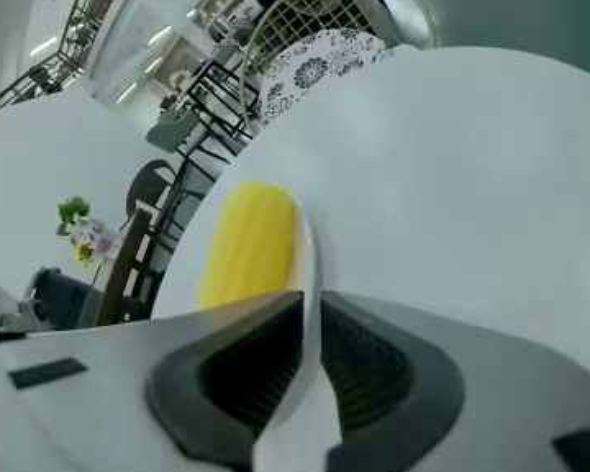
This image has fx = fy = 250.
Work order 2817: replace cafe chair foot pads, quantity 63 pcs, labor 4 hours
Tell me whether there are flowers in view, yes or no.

Yes, there are

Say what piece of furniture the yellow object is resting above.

A white table

From where this photo was taken, how far away is the corn @ [246, 243]? Give it in millimeters. Reply in plain English.

The corn @ [246, 243] lies at roughly 148 millimeters from the camera.

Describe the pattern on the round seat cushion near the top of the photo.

Dark floral pattern on white

The spot at pixel [513, 248] and the spot at pixel [236, 13]: which one is nearer to the camera? Reply in plain English.

Checking the spot at pixel [513, 248] against the spot at pixel [236, 13], the one with less depth is the spot at pixel [513, 248].

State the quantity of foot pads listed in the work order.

63 pcs

Where along the depth axis is the spot at pixel [110, 277], counting from the camera? Give it in millimeters. Reply in plain English.

From where the picture was taken, the spot at pixel [110, 277] is about 835 millimeters away.

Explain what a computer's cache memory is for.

It keeps frequently used data close to the processor so it can be accessed faster.

closer to camera: the spot at pixel [367, 153] or the spot at pixel [459, 233]? Reply in plain English.

Between the spot at pixel [367, 153] and the spot at pixel [459, 233], the one more in the foreground is the spot at pixel [459, 233].

